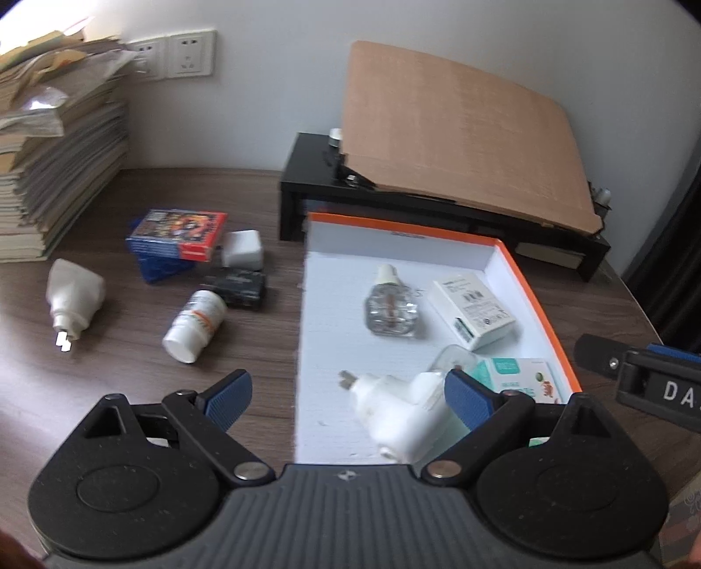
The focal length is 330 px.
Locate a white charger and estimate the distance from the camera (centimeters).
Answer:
(243, 250), 30.8 centimeters

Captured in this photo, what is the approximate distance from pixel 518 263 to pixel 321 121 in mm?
370

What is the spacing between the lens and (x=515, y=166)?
0.37m

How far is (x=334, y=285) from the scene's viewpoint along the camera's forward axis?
1.070ft

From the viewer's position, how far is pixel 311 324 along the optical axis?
0.29 meters

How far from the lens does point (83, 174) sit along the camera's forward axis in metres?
0.33

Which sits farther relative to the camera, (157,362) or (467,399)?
(157,362)

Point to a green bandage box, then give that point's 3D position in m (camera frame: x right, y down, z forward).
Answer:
(522, 377), at (0.142, 0.064, 0.238)

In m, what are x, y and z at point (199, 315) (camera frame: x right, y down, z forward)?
(-0.118, 0.013, 0.237)

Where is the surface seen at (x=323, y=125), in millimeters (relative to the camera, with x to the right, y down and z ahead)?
(-42, -278, 470)

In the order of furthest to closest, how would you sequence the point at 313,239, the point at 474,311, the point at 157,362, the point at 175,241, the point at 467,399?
the point at 313,239 → the point at 474,311 → the point at 175,241 → the point at 157,362 → the point at 467,399

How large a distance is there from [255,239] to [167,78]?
36.9 cm

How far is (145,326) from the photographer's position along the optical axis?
0.833 feet

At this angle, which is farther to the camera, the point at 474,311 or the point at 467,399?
the point at 474,311

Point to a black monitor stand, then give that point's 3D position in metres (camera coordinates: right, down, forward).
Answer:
(394, 197), at (0.047, -0.106, 0.328)

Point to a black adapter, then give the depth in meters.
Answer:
[239,287], 0.279 meters

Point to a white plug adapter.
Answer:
[394, 409]

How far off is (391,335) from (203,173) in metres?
0.42

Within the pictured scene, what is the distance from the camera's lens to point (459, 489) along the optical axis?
54mm

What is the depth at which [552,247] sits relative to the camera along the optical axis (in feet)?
1.37

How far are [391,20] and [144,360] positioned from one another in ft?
1.75

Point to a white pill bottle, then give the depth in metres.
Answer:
[195, 326], 0.231 metres

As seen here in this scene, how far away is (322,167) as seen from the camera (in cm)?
36.1
